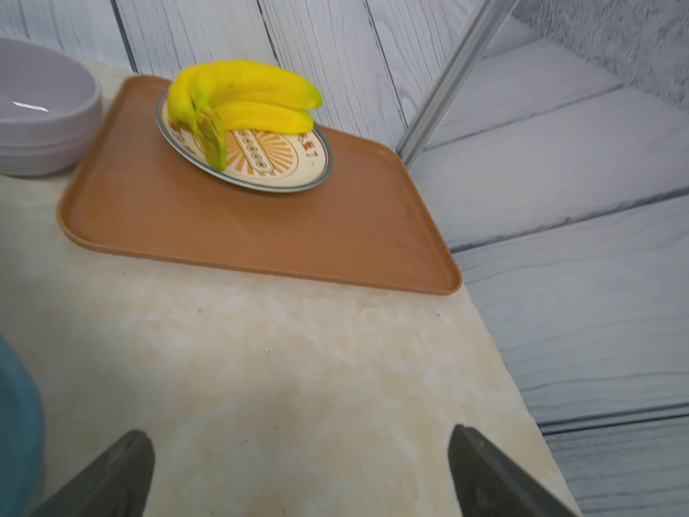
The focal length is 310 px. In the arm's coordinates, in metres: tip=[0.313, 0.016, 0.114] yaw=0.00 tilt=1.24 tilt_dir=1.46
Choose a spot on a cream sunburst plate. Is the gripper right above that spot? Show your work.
Cream sunburst plate: at (276, 163)
Where the gripper would land: (242, 496)
Gap right in the image ≈ -0.005 m (measured parallel to the ground, though from here the point appears right of the landing spot)
Gap up in the image ≈ 0.281 m
Image right, in the arm's axes = (cos(yaw), sin(yaw)) = (cos(0.00), sin(0.00)) = (1.000, 0.000)
Image up, in the arm's axes = (-sin(yaw), cos(yaw)) = (0.000, 1.000)
Move = gap right × image right + gap up × image up = -0.005 × (1.000, 0.000) + 0.281 × (0.000, 1.000) = (-0.005, 0.281) m
Goal = tip + move = (0.313, 0.016) + (-0.005, 0.281) = (0.308, 0.297) m
Distance to move = √((-0.005)² + 0.281²) = 0.281 m
Lined up (within 0.02 m)? 0.281 ≥ 0.02, so no
